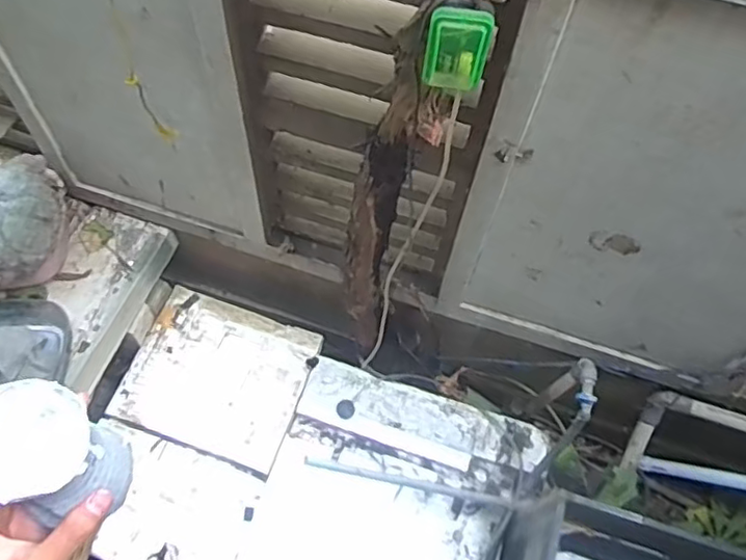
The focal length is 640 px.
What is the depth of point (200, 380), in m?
1.40
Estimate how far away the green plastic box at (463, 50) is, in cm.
63.4
